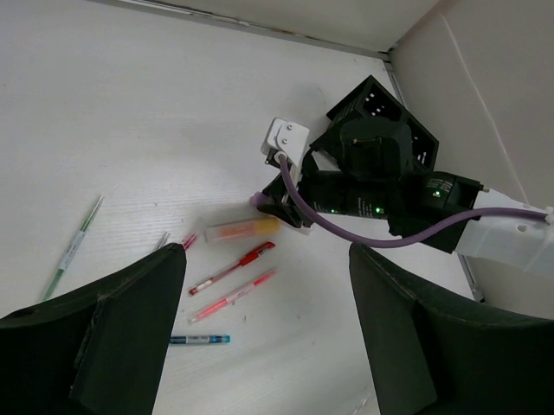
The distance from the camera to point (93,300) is 83 mm.
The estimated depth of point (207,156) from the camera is 524 mm.
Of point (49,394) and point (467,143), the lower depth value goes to point (49,394).
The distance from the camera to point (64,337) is 66 mm.
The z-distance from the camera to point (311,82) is 707 mm.
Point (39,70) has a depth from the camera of 436 mm.
